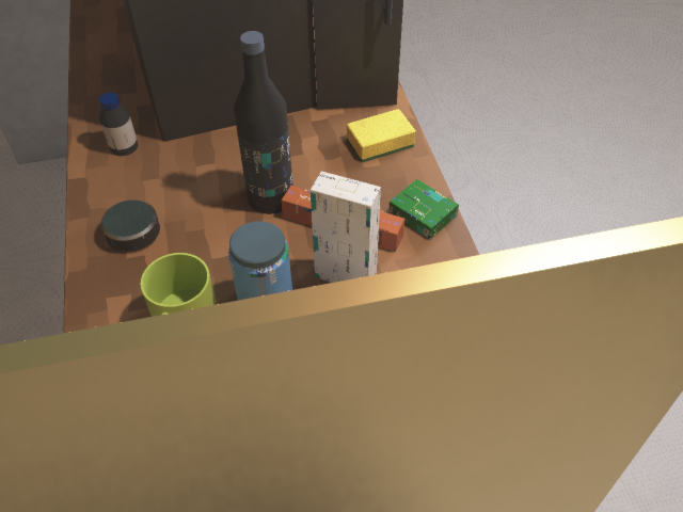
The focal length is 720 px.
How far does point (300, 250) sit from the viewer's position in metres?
1.104

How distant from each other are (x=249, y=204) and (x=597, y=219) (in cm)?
133.5

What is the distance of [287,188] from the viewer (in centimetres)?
113.1

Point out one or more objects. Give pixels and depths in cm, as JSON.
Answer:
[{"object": "bottle", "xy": [261, 131], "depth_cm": 102.1}, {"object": "jar", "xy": [259, 260], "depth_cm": 92.2}, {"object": "mug", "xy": [177, 284], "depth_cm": 103.8}]

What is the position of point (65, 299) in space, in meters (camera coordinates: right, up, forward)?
(-0.403, -0.063, 1.048)

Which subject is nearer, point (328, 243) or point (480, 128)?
point (328, 243)

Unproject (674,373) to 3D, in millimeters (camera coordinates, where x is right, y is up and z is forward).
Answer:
(286, -101, 615)

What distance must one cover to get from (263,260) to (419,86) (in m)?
1.780

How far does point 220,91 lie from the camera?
48.33 inches

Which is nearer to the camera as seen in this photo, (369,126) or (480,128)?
(369,126)

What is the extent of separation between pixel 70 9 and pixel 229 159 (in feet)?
2.021

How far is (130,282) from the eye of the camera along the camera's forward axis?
1.067 meters

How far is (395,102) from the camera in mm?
1320

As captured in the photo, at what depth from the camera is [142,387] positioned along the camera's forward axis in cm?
44.3

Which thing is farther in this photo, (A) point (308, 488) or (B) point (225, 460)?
(A) point (308, 488)

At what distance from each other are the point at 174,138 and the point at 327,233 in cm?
43.6

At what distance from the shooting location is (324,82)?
1.271 m

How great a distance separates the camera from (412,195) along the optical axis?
3.734ft
